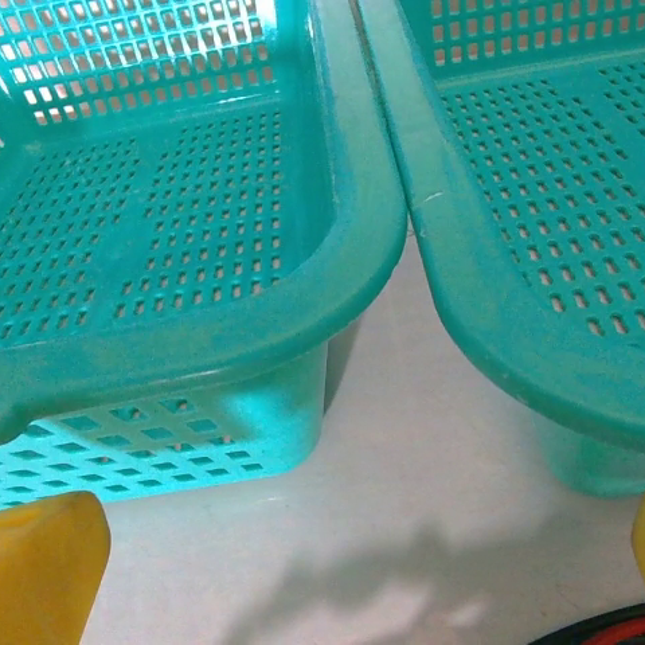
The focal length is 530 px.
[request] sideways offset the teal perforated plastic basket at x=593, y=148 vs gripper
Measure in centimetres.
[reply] right: 11.7 centimetres
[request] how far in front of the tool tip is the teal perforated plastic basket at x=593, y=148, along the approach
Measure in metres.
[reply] around 0.214 metres
